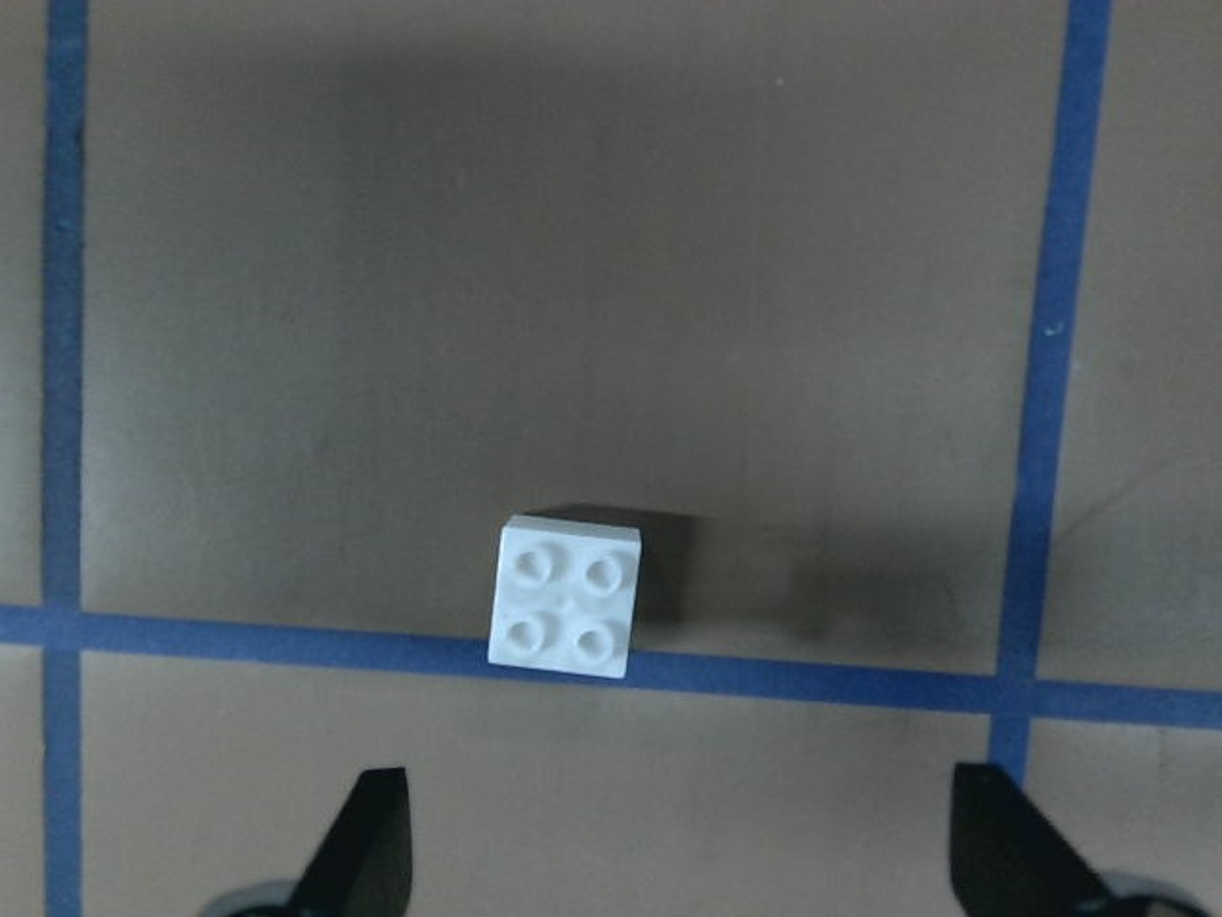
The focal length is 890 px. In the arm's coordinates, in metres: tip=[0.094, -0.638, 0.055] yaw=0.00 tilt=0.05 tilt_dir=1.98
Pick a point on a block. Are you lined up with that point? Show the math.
Block: pixel (566, 574)
Spot straight below the gripper: (672, 675)
Gap right in the image ≈ -0.024 m
Gap up in the image ≈ 0.029 m
Image right, in the arm's axes = (cos(yaw), sin(yaw)) = (cos(0.00), sin(0.00)) = (1.000, 0.000)
Image up, in the arm's axes = (-sin(yaw), cos(yaw)) = (0.000, 1.000)
Move = gap right × image right + gap up × image up = -0.024 × (1.000, 0.000) + 0.029 × (0.000, 1.000) = (-0.024, 0.029) m
Target = tip + move = (0.094, -0.638) + (-0.024, 0.029) = (0.070, -0.609) m
Length of the move = √((-0.024)² + 0.029²) = 0.038 m
Lined up (within 0.02 m)? 0.038 ≥ 0.02, so no
